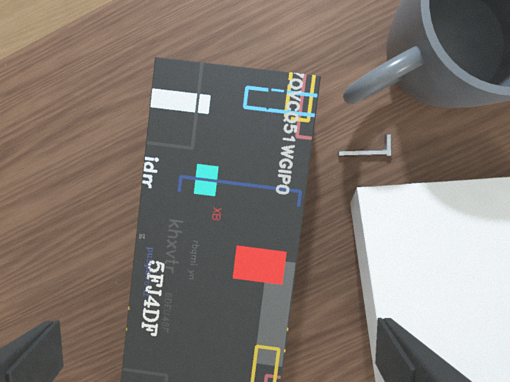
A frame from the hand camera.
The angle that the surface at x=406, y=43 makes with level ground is 88°.
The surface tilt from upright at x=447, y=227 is 66°.
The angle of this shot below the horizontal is 86°.
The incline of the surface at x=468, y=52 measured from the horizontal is 0°.
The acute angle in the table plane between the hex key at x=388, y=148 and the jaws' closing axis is 1°.
